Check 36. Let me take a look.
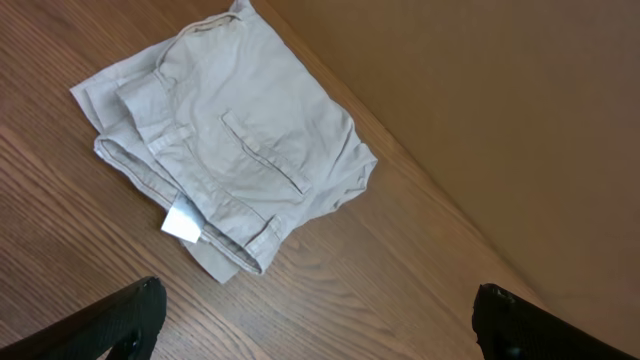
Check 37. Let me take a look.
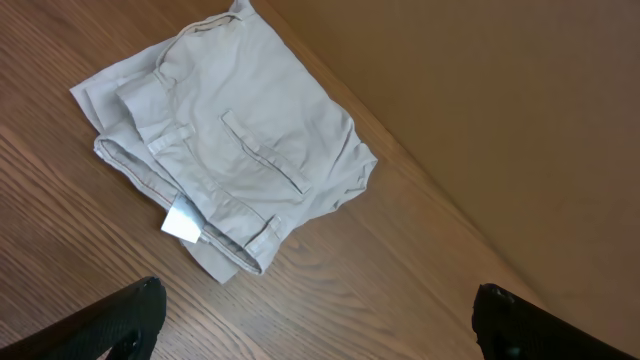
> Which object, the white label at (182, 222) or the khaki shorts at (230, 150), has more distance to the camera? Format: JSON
{"answer": "khaki shorts"}
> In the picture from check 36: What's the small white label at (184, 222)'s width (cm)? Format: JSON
{"answer_cm": 3.6}
